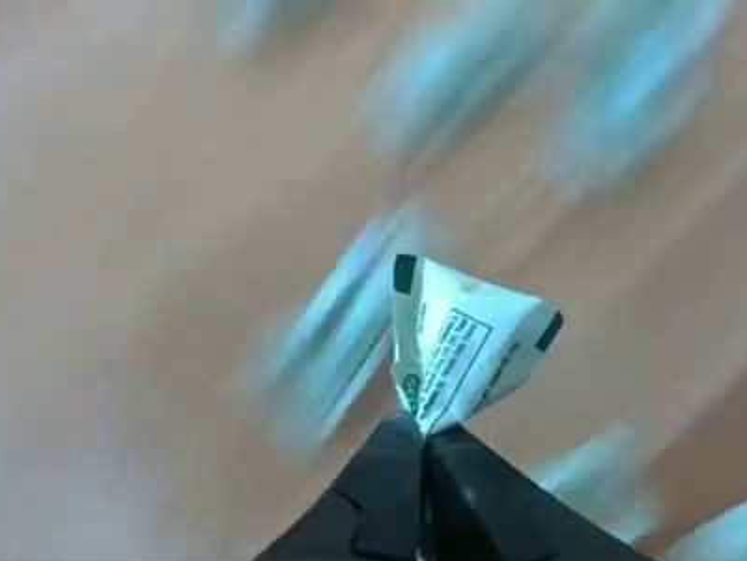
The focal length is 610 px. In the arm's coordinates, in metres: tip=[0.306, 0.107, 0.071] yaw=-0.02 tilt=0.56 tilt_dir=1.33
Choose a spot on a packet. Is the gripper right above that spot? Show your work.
Packet: pixel (475, 328)
Where the gripper would land: (374, 453)
Error right in the picture ≈ 0.007 m
Error up in the picture ≈ 0.020 m
Picture right, in the arm's axes = (cos(yaw), sin(yaw)) = (cos(-0.02), sin(-0.02)) = (1.000, -0.020)
Picture up, in the arm's axes = (-sin(yaw), cos(yaw)) = (0.020, 1.000)
Move = error right × picture right + error up × picture up = 0.007 × (1.000, -0.020) + 0.020 × (0.020, 1.000) = (0.007, 0.020) m
New position = tip + move = (0.306, 0.107) + (0.007, 0.020) = (0.313, 0.127) m
Distance to move = √(0.007² + 0.020²) = 0.021 m
Lined up (within 0.02 m)? 0.021 ≥ 0.02, so no
